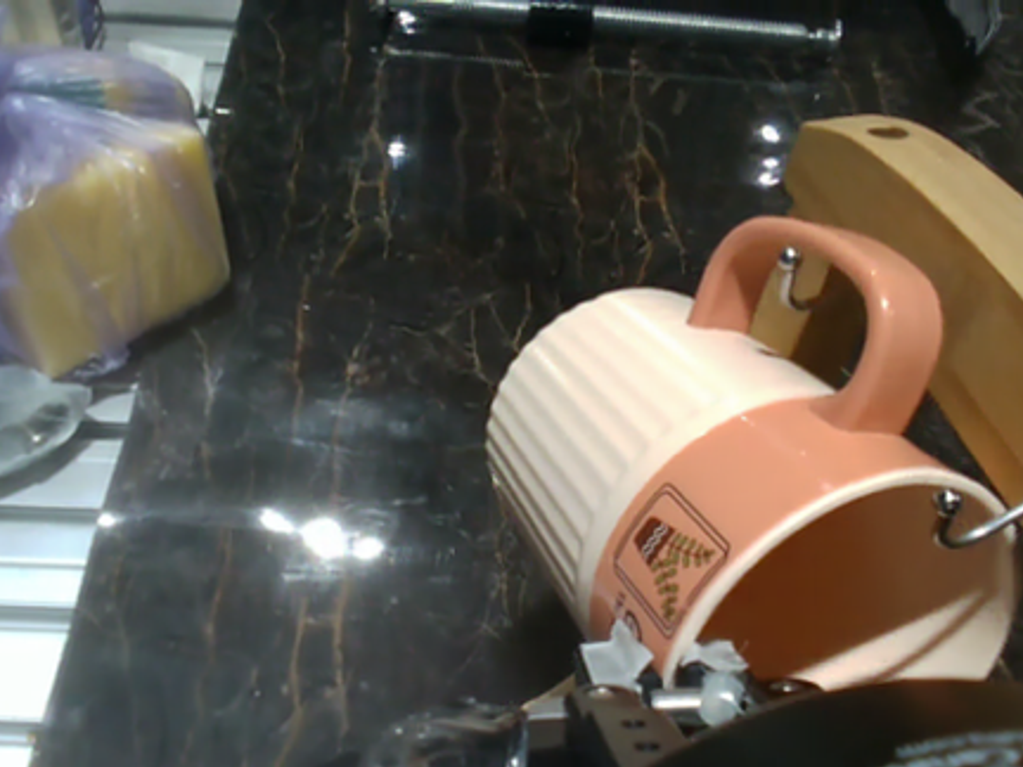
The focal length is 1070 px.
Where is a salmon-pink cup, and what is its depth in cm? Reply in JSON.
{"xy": [721, 486], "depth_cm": 18.6}
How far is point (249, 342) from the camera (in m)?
0.478
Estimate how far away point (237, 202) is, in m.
0.537
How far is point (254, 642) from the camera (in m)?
0.385
